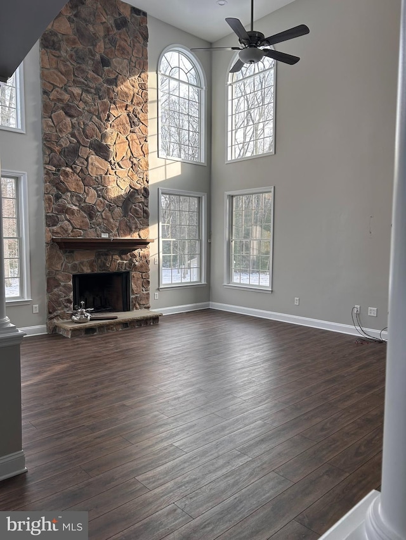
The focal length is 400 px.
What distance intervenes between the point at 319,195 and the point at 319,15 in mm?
2692

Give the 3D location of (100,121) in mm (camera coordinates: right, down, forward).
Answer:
(-1608, -2340, 6316)

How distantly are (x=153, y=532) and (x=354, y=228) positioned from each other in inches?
194

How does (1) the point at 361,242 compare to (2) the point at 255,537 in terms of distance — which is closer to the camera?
(2) the point at 255,537

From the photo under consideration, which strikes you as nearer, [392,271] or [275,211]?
[392,271]

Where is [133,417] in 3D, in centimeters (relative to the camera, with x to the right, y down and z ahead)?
(-54, 115, 312)

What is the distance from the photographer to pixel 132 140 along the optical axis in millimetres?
6734

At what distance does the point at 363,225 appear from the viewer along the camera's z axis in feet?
18.6

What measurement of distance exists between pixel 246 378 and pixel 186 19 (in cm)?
622

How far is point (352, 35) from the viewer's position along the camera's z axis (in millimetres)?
5695

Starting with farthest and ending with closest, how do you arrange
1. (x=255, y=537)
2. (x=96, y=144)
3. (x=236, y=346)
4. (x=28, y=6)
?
(x=96, y=144), (x=236, y=346), (x=28, y=6), (x=255, y=537)

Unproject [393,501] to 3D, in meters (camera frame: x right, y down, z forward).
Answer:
(0.60, 0.73, 1.27)

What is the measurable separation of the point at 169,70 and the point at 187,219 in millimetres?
2718

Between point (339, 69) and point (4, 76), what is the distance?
186 inches

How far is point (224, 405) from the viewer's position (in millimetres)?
3367

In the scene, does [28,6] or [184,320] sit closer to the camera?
[28,6]

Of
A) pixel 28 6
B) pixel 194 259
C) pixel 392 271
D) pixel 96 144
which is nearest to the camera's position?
pixel 392 271

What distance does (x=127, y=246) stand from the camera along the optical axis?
651 centimetres

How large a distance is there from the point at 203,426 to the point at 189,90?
6551mm

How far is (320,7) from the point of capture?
6.05 meters

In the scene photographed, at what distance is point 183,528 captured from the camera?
1.92 metres

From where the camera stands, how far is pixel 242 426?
2986 millimetres

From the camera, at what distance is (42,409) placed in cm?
328
